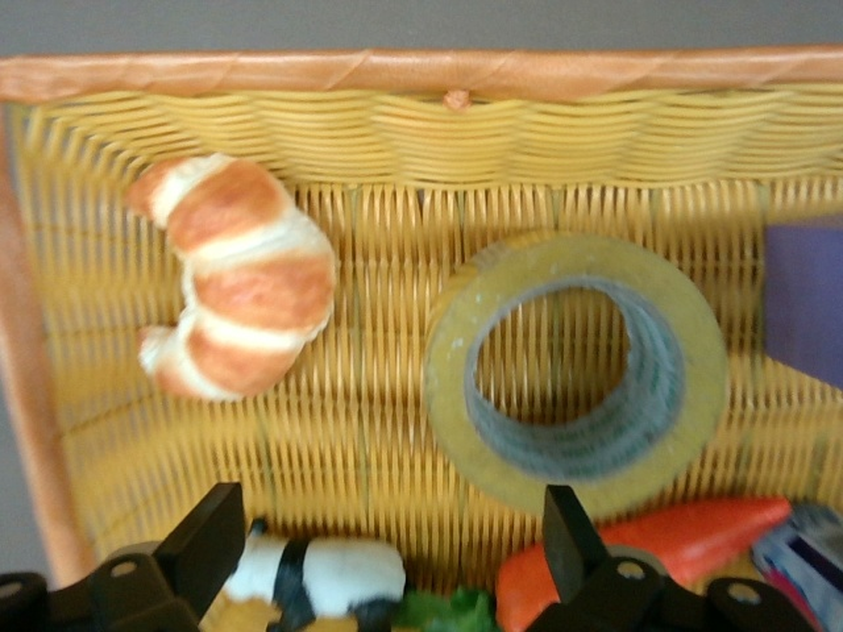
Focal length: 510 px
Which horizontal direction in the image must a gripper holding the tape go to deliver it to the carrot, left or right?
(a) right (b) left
(a)

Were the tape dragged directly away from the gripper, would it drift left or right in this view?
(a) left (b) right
(b)

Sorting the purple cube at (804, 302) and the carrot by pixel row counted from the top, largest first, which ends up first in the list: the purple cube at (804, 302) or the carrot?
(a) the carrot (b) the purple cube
(a)

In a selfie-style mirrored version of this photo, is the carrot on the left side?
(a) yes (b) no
(a)

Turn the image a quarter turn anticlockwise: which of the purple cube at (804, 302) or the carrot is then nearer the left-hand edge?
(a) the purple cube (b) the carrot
(a)

